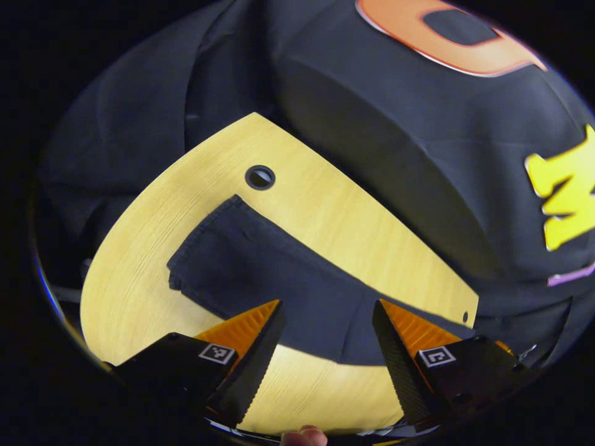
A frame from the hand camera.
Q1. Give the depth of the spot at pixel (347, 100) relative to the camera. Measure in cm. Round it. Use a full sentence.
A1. From where the picture was taken, the spot at pixel (347, 100) is about 26 cm away.

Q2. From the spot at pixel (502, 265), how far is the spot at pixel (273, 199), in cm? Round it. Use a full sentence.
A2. Between the spot at pixel (502, 265) and the spot at pixel (273, 199), the distance is 63 cm.

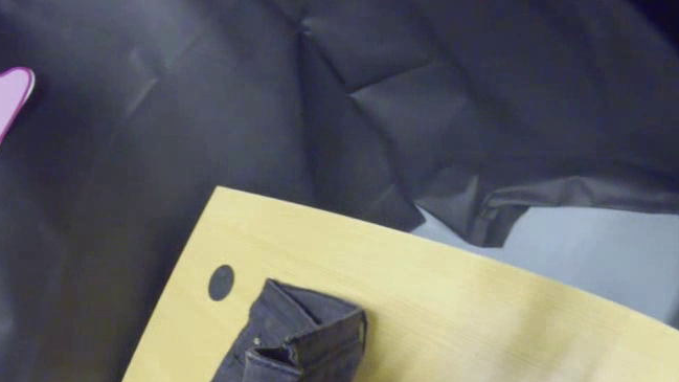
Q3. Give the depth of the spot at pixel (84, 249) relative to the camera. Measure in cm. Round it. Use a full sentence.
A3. From where the picture was taken, the spot at pixel (84, 249) is about 39 cm away.

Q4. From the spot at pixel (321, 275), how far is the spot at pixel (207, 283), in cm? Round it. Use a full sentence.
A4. Between the spot at pixel (321, 275) and the spot at pixel (207, 283), the distance is 21 cm.

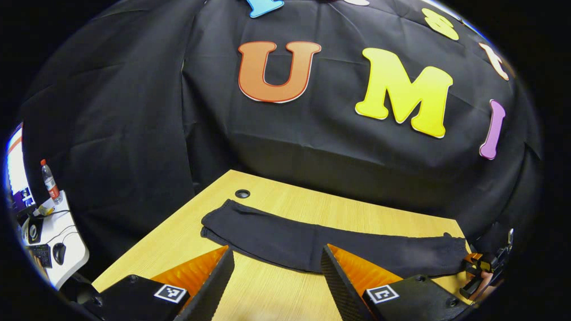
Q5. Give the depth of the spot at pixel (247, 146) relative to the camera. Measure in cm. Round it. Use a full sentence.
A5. From where the picture was taken, the spot at pixel (247, 146) is about 68 cm away.

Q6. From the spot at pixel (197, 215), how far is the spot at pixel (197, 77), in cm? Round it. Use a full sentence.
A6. Between the spot at pixel (197, 215) and the spot at pixel (197, 77), the distance is 61 cm.

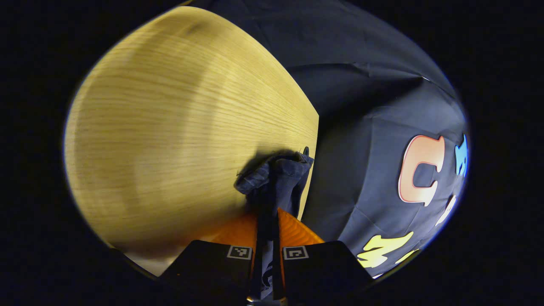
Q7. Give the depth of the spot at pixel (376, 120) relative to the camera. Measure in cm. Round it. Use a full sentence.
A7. From where the picture was taken, the spot at pixel (376, 120) is about 30 cm away.

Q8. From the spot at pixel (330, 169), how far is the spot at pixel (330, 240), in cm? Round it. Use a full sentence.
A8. Between the spot at pixel (330, 169) and the spot at pixel (330, 240), the distance is 30 cm.

